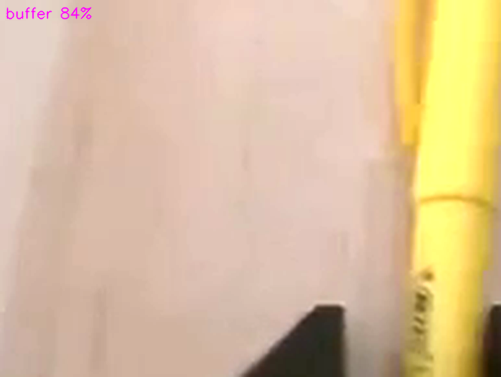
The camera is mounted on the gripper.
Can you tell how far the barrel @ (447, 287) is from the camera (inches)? 3.4
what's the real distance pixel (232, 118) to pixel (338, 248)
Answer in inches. 0.9
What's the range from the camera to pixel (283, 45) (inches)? 4.4
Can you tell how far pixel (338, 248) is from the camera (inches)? 3.8
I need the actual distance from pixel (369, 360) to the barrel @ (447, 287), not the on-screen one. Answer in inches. 0.5
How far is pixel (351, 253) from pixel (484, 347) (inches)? 0.7
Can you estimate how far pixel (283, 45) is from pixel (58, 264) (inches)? 1.6
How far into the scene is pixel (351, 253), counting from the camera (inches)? 3.8
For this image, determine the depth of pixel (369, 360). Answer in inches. 3.7
